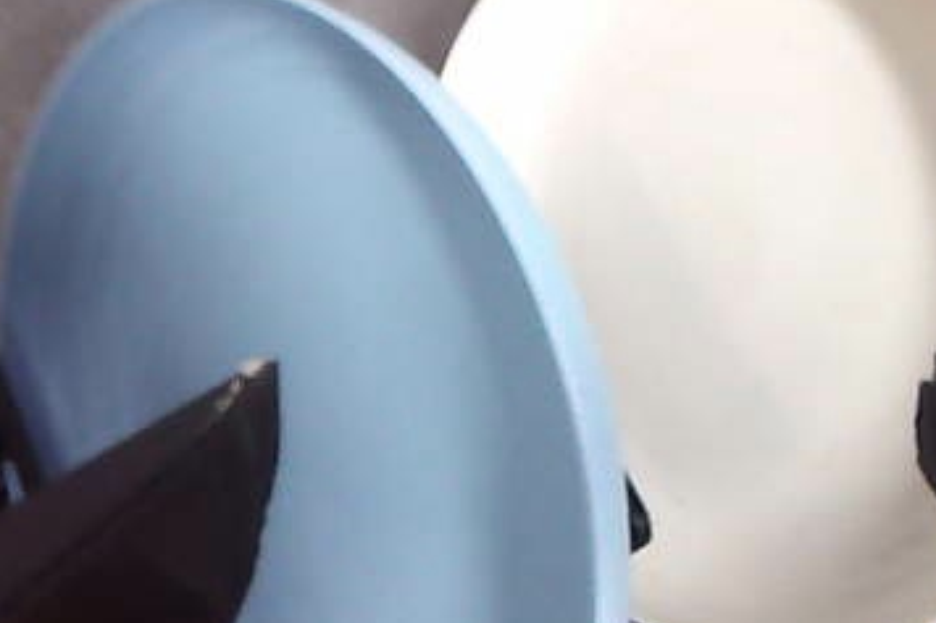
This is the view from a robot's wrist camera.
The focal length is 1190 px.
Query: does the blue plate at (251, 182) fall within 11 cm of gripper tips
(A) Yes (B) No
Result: B
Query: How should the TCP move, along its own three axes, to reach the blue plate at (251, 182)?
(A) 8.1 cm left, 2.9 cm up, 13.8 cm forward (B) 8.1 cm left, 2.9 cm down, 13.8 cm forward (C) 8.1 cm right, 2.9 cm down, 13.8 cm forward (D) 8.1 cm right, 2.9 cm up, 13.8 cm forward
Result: B
